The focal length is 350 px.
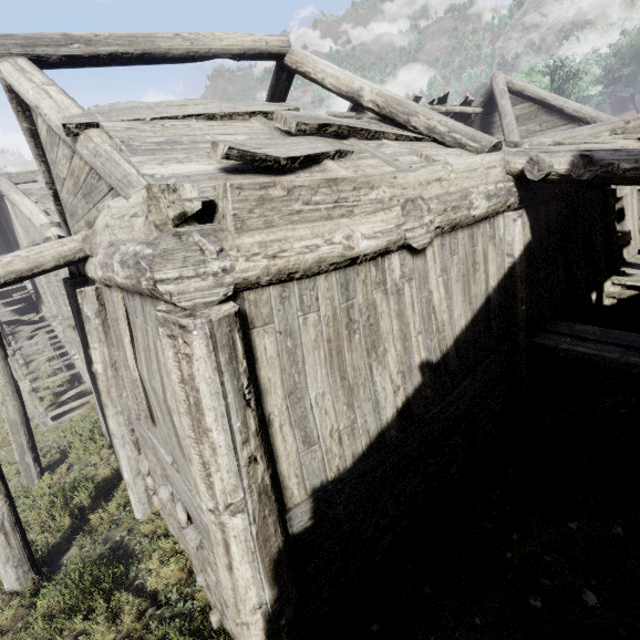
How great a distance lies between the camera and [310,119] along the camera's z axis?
4.15m

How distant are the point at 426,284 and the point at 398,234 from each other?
87cm

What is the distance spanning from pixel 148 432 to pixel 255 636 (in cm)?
301

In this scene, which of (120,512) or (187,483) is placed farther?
(120,512)

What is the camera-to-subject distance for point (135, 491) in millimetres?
6901

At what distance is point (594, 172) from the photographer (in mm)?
4318

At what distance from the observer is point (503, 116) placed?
11060mm

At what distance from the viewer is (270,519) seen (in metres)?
2.83

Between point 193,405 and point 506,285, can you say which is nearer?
point 193,405

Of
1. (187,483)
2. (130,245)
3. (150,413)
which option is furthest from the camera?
(150,413)

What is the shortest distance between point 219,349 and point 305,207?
145 cm

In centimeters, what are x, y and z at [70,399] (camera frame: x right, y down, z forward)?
(-1099, 347, 1615)

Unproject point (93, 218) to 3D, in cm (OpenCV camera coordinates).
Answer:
(-325, -147, 518)

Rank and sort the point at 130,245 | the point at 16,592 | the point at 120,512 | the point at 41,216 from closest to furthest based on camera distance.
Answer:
the point at 130,245
the point at 16,592
the point at 120,512
the point at 41,216

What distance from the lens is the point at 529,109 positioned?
39.4 feet

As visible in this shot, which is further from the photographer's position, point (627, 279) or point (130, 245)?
point (627, 279)

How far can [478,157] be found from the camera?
462 centimetres

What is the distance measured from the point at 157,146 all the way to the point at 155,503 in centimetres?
599

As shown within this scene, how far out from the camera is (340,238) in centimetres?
321

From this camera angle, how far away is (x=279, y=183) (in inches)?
116

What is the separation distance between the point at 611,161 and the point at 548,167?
664 mm

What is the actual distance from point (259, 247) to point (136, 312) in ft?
5.87

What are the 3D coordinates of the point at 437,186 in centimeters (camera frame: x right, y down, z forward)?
(143, -161, 418)
